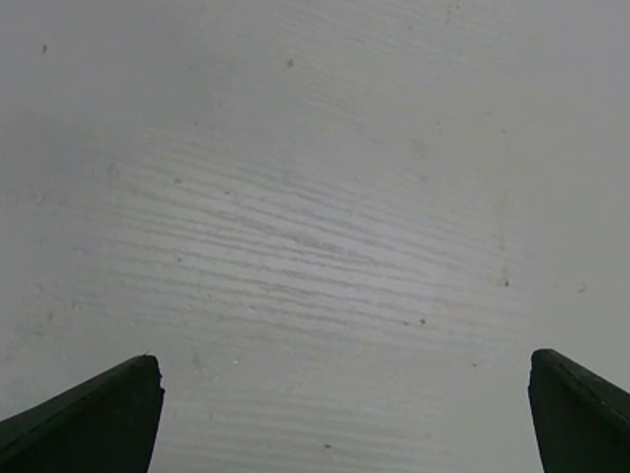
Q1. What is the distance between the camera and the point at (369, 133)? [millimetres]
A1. approximately 257 millimetres

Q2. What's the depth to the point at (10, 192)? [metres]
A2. approximately 0.223 metres

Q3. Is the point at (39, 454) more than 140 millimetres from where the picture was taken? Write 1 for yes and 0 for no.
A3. 0

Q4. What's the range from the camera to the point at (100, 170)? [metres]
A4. approximately 0.231 metres

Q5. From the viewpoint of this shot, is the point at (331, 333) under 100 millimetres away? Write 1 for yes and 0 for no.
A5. 0

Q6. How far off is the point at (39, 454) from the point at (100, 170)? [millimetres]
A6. approximately 149 millimetres

